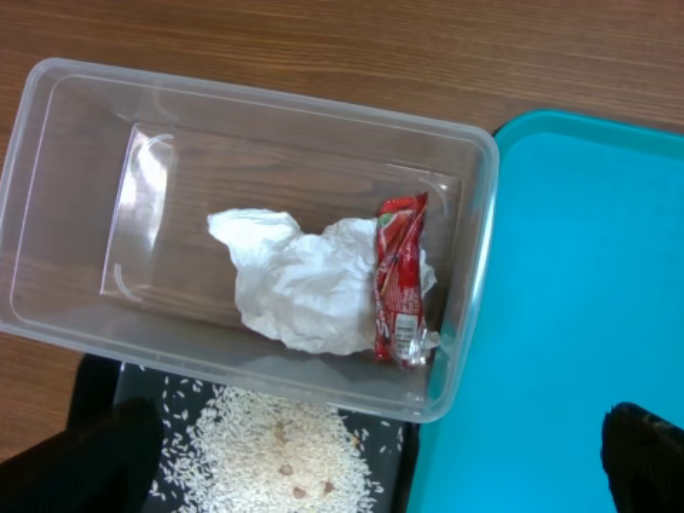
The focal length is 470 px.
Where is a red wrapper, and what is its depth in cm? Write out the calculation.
Pixel: (401, 329)
Endpoints: (399, 364), (401, 198)
Span in pixels = √((401 - 399)² + (364 - 198)²) = 166 px
Actual span ≈ 12.7 cm
Depth = focal length · actual span / span in pixels = 470 · 12.7 / 166 = 36.0 cm
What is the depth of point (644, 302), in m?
0.366
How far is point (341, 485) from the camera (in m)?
0.376
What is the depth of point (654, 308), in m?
0.366
